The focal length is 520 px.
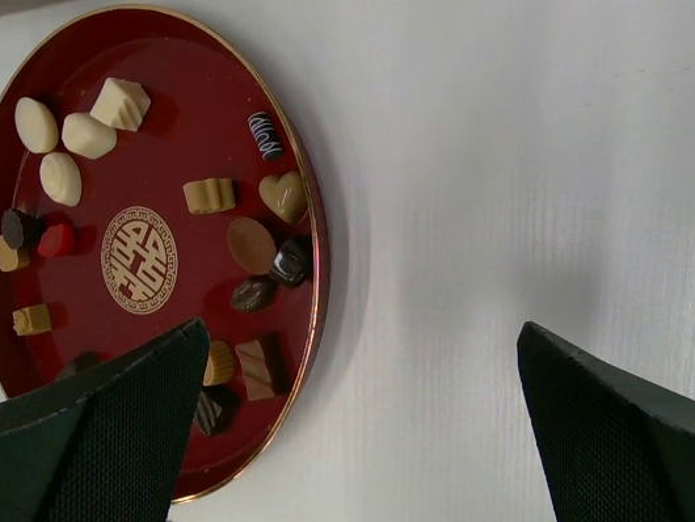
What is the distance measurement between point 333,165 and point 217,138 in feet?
0.257

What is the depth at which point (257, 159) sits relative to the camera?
29.1 cm

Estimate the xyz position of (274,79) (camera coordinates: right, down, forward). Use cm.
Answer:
(-4.0, -10.1, 28.8)

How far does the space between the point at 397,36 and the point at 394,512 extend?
243 millimetres

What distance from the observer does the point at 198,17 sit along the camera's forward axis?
1.021 ft

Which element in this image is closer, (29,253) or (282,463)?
(282,463)

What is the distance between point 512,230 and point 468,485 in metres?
0.126

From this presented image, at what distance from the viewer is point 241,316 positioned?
301 mm

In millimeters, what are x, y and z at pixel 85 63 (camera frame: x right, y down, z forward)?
(-175, -132, 352)

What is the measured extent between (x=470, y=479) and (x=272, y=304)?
13.8 centimetres

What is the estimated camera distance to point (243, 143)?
11.61 inches

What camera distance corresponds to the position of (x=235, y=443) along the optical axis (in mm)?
306

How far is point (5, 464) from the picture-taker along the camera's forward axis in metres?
0.069

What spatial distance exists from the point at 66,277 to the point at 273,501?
217 millimetres

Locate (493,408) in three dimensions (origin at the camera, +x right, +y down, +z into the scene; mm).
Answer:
(69, 70, 238)

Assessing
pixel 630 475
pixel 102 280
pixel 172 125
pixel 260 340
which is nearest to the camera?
pixel 630 475

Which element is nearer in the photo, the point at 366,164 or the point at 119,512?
the point at 119,512

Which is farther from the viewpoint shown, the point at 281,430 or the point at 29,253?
the point at 29,253

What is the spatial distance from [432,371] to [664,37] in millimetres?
176

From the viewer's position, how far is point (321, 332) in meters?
0.277

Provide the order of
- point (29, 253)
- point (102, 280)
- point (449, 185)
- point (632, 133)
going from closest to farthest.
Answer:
point (632, 133)
point (449, 185)
point (102, 280)
point (29, 253)

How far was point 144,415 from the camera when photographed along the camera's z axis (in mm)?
110

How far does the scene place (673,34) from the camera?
19.9 centimetres
